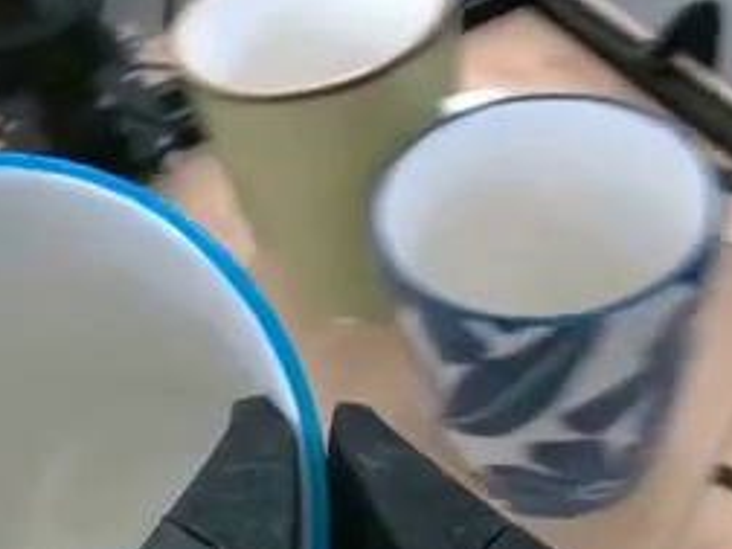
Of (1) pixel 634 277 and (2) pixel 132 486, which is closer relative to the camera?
(2) pixel 132 486

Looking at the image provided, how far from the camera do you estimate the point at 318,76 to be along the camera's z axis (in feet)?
0.982

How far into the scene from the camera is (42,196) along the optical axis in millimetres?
118

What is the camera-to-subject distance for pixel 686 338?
0.257 metres

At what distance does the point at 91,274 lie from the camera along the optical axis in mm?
124

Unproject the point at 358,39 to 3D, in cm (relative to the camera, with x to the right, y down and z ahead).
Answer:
(-0.4, -7.6, 30.8)

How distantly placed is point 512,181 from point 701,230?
4.9 cm

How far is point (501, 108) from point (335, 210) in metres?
0.068

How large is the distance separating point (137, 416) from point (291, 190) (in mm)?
192

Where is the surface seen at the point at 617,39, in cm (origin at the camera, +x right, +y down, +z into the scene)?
(18.8, -18.0, 76.3)

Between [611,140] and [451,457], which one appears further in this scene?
[451,457]

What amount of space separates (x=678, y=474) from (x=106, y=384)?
0.243 metres

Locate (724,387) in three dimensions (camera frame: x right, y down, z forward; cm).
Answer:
(12.2, 4.0, 35.1)

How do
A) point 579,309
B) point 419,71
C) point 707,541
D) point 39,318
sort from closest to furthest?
point 39,318
point 579,309
point 419,71
point 707,541

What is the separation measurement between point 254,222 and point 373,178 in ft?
0.203

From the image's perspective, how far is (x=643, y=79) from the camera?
727 mm

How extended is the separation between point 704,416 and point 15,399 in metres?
0.267

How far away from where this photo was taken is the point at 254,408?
10.2 cm

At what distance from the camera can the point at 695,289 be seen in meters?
0.242

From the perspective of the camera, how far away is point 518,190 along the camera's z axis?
262mm

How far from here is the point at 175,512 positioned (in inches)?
2.98

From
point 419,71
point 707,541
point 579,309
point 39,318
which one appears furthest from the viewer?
point 707,541

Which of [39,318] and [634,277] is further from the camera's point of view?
[634,277]
